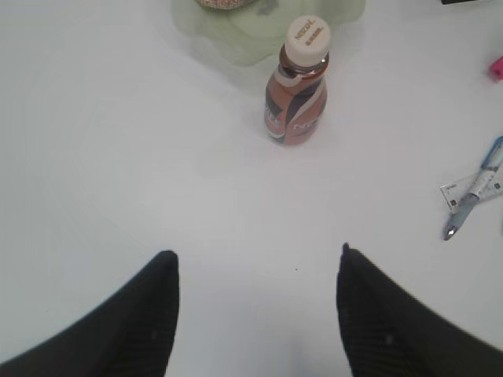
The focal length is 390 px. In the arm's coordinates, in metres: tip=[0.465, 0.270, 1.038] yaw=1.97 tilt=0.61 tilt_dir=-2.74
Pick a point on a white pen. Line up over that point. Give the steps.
White pen: at (490, 165)
Spot straight below the gripper: (254, 274)
Offset right in the picture ≈ 0.242 m
Offset up in the picture ≈ 0.114 m
Picture right, in the arm's axes = (cos(yaw), sin(yaw)) = (cos(1.97), sin(1.97)) = (-0.389, 0.921)
Picture up, in the arm's axes = (-sin(yaw), cos(yaw)) = (-0.921, -0.389)
Move = offset right × picture right + offset up × picture up = 0.242 × (-0.389, 0.921) + 0.114 × (-0.921, -0.389) = (-0.199, 0.179) m
Goal = tip + move = (0.465, 0.270) + (-0.199, 0.179) = (0.266, 0.449) m
Distance to move = √((-0.199)² + 0.179²) = 0.268 m
Lined up before moving (within 0.02 m)? 0.268 ≥ 0.02, so no
